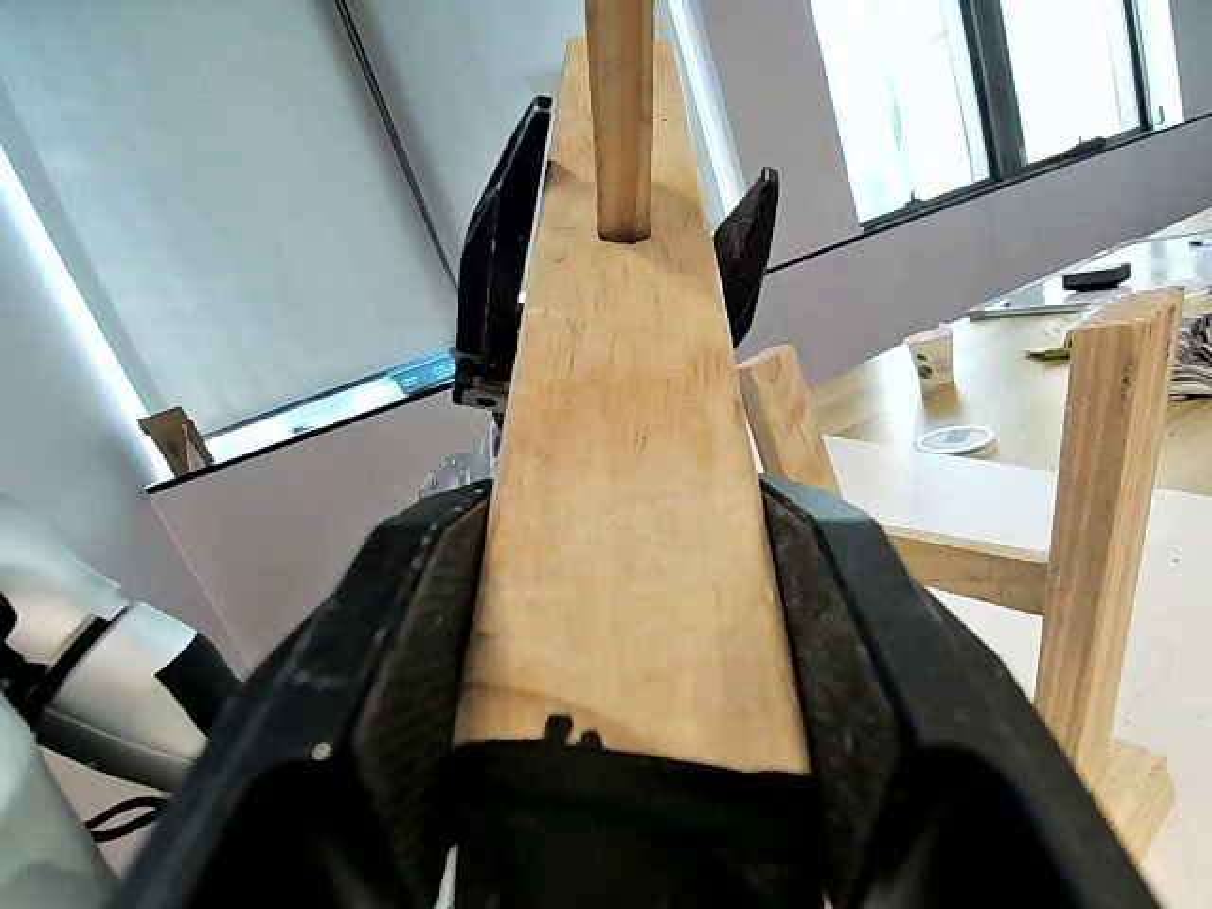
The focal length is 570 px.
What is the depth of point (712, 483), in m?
0.089
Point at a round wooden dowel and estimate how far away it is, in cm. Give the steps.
Pixel: (622, 93)
Edges: (593, 121), (652, 121)
Span in pixels = 652 - 593 = 59 px
Physical span ≈ 1.1 cm
Distance = focal length * physical span / span in pixels = 570 * 1.1 / 59 = 10.6 cm
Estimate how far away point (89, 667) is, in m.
0.298
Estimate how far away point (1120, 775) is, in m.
0.256
